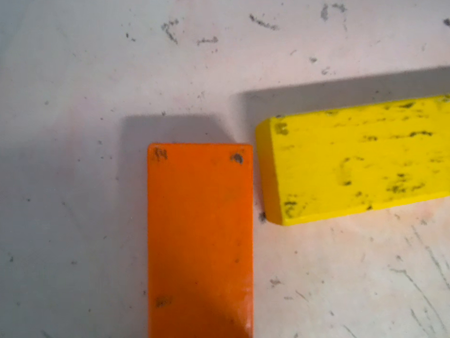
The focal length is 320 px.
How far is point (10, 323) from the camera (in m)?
0.090
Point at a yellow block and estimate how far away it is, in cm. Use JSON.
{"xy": [382, 155], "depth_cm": 9.2}
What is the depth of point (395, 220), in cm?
10.7
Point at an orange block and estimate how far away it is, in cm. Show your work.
Pixel: (186, 288)
Endpoints: (148, 290), (252, 290)
Apparent span = 252 − 148 = 104 px
Physical span ≈ 2.6 cm
Distance = focal length × physical span ÷ apparent span = 320 × 2.6 ÷ 104 = 8.0 cm
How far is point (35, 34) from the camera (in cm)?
9.1
